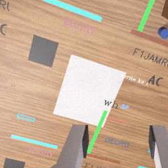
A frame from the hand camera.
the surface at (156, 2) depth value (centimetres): 33.6
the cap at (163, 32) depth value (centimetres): 33.7
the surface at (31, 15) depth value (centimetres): 36.9
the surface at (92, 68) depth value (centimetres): 40.0
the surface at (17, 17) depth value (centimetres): 37.2
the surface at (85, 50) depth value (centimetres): 38.5
